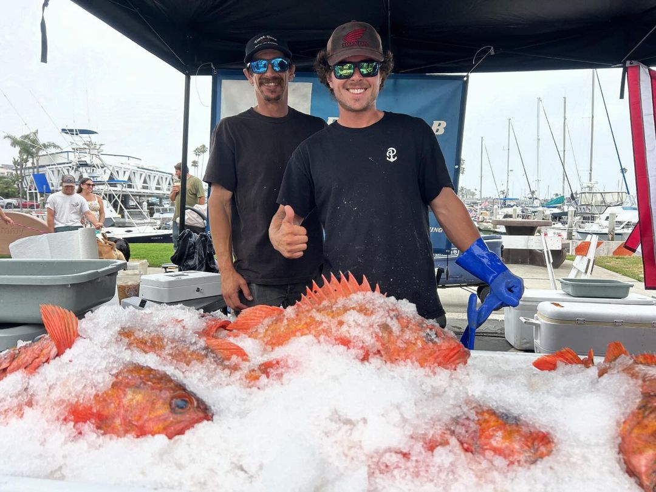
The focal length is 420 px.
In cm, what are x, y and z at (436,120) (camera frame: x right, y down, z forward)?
(106, -123, 411)

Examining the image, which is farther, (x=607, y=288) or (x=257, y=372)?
(x=607, y=288)

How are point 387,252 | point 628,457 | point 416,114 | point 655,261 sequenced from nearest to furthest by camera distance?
point 628,457 < point 387,252 < point 655,261 < point 416,114

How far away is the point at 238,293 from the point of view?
8.06ft

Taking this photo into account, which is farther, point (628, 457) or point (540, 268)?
point (540, 268)

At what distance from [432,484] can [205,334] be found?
83cm

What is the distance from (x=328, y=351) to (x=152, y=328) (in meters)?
0.58

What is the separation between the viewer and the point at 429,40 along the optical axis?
12.0 feet

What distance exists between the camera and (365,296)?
133 cm

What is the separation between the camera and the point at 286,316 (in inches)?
52.0

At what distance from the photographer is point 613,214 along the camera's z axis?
1709cm

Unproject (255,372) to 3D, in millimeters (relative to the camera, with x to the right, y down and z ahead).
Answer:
(-192, 335, 1108)

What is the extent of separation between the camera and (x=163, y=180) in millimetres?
68750

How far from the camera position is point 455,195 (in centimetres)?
210

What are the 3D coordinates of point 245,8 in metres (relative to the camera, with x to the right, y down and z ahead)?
(-0.62, -1.80, 3.18)

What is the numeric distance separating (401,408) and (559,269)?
11.4 m

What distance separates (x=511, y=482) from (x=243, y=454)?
0.51m

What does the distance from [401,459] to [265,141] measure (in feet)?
6.65

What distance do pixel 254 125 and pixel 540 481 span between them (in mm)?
2248

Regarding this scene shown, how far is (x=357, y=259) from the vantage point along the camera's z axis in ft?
6.43

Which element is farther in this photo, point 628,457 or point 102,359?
point 102,359

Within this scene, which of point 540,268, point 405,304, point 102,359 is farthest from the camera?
point 540,268

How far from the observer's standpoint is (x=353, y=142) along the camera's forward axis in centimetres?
202
